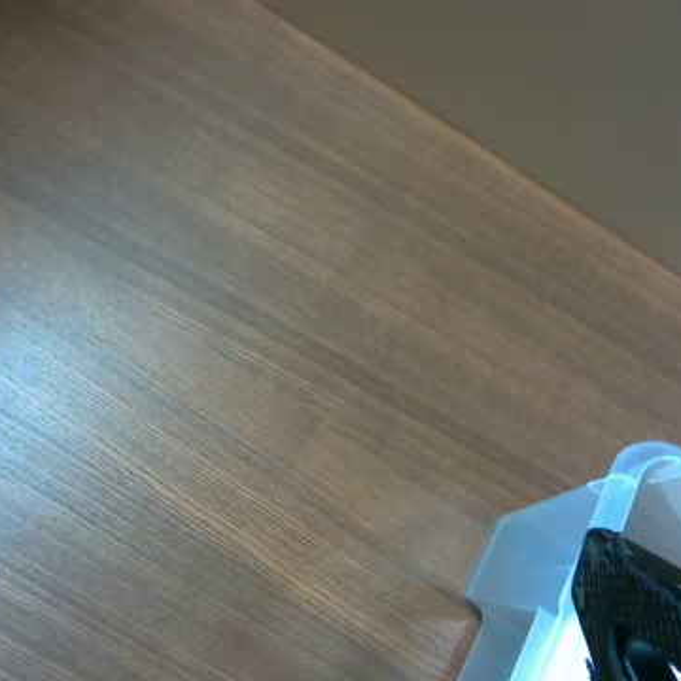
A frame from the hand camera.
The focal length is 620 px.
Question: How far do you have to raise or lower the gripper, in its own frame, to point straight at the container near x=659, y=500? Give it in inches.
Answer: 5.3 in down.

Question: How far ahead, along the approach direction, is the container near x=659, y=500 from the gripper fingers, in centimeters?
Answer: Around 17.1 cm.

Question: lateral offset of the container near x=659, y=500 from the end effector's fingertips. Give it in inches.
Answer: 7.4 in to the right.

